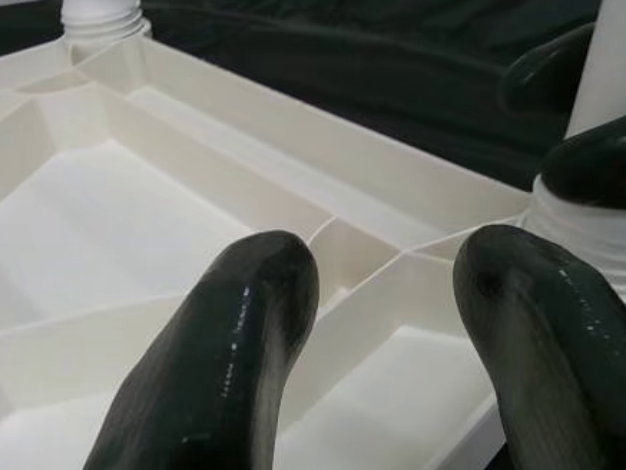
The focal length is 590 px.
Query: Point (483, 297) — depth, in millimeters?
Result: 87 mm
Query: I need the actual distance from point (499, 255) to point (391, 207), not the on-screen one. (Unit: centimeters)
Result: 17.7 cm
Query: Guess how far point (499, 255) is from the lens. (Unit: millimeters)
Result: 84 mm
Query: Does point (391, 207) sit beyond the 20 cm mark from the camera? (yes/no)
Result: yes
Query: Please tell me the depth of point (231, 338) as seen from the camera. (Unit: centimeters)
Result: 6.6 cm
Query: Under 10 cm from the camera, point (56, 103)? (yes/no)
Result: no
